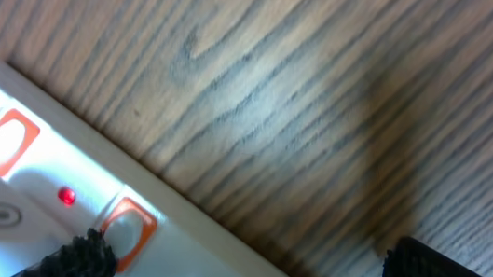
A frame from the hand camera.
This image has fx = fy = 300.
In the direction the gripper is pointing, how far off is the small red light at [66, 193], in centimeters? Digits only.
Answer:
1.4
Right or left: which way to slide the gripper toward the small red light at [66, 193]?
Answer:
left
